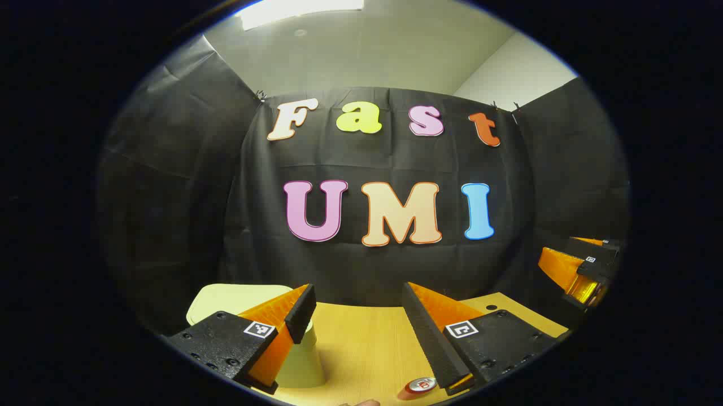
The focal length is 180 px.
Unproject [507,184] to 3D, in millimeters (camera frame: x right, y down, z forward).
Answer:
(702, -110, 642)

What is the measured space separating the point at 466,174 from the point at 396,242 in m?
0.470

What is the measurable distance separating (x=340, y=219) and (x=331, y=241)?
0.355 feet

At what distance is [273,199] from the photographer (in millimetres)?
746

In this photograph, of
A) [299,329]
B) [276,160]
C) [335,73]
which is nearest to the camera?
[299,329]

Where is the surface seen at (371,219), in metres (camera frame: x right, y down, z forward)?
(0.042, 0.067, 0.701)

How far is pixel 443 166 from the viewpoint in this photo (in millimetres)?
725

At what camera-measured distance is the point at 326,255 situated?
693mm

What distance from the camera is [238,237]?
2.376 ft

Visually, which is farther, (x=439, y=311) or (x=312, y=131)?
(x=312, y=131)

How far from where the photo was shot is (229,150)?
27.02 inches

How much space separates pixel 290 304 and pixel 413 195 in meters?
0.671

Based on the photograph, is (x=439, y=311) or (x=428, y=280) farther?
(x=428, y=280)

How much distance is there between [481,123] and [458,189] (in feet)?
1.683

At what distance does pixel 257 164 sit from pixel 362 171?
1.772 feet

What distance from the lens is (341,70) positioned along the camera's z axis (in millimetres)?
1064

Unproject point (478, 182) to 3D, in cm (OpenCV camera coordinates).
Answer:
(53.2, -11.5, 68.0)

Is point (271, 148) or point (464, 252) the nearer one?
point (464, 252)

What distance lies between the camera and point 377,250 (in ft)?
2.245

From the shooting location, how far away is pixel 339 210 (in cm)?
71.5

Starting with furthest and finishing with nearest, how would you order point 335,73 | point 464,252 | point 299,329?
point 335,73, point 464,252, point 299,329

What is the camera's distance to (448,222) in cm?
67.8

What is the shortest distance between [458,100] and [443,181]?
671 millimetres
